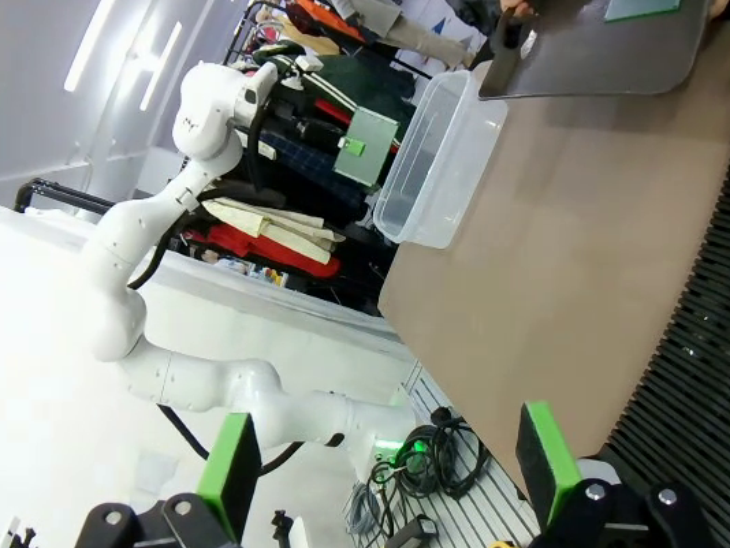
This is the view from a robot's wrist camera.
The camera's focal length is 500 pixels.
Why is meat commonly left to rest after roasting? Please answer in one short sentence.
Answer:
Resting helps the meat retain its juices when it is carved.
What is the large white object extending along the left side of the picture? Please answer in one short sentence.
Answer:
It is a jointed robot arm.
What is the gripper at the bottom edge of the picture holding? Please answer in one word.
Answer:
Nothing
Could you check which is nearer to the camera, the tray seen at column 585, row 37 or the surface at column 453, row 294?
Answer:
The tray seen at column 585, row 37
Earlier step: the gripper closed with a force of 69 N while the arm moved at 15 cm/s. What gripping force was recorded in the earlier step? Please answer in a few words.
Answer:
It was 69 N.
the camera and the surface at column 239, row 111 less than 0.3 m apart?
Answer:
No
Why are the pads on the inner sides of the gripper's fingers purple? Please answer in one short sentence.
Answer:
The pads are not purple; they are bright green.
